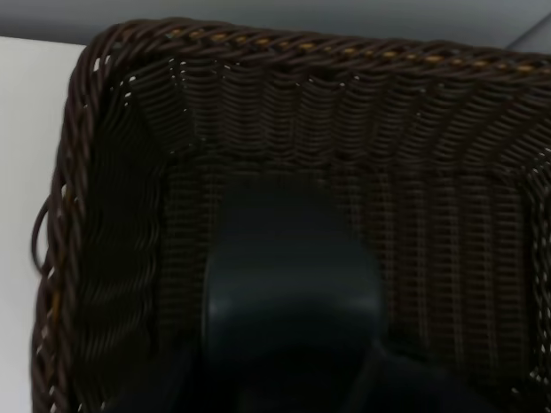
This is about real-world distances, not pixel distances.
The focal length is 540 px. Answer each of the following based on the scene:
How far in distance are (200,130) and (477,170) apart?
178 millimetres

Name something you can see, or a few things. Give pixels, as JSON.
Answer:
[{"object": "dark bottle", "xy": [293, 280]}]

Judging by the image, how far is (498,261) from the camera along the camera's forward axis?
1.123 feet

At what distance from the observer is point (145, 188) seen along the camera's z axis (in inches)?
12.42

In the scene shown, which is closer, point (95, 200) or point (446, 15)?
point (95, 200)

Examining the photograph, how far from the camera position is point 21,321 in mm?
301

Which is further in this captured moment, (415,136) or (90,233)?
(415,136)

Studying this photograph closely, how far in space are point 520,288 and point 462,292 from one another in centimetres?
3.7

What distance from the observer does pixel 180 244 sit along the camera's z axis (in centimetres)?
32.1

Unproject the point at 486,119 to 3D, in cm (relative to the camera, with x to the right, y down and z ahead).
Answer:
(12.0, -5.0, 31.1)

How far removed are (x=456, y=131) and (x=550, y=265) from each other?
0.104 metres

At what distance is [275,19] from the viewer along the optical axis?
0.377 meters

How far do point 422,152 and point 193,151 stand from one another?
0.467ft

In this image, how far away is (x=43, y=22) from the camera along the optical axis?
1.218 ft

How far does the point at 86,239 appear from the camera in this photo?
261 mm

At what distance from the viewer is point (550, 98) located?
29.3cm

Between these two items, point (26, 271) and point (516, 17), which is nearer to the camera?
point (26, 271)

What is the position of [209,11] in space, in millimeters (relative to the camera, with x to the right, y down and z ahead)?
(-45, -133, 369)
